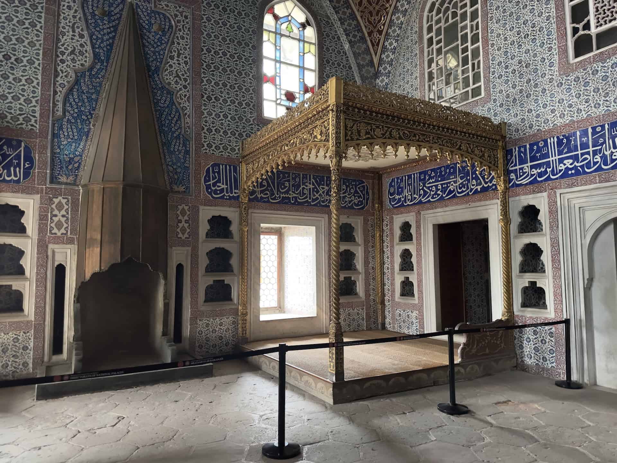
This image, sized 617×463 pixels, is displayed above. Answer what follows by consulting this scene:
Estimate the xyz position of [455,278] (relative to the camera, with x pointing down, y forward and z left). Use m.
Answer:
(0.71, 6.49, -2.21)

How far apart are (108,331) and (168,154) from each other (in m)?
2.27

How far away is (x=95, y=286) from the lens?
5059 millimetres

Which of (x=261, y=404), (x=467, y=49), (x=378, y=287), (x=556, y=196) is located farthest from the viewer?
(x=378, y=287)

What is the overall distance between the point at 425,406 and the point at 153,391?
2583 mm

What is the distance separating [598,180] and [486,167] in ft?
3.72

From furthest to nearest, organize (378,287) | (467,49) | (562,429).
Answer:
1. (378,287)
2. (467,49)
3. (562,429)

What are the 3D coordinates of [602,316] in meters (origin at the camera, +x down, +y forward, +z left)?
(0.87, 4.38, -2.99)

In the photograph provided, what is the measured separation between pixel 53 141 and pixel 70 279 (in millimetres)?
1553

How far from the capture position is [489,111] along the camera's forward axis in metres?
5.41

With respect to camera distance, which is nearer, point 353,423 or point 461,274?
point 353,423

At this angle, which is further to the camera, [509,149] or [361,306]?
[361,306]

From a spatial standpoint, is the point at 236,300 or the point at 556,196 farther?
the point at 236,300

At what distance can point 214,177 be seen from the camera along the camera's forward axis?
570 centimetres

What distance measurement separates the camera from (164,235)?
4.91m

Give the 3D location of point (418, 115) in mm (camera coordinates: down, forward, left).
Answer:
(-1226, 4551, -1165)

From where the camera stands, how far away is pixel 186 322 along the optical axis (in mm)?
5406

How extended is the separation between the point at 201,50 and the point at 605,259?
17.7 ft

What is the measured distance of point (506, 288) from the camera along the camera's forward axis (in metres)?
5.02

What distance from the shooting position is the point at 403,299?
6.56 metres

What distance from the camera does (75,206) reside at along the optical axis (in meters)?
4.87

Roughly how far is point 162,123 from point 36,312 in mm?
2600

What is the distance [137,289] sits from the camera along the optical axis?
5281 mm
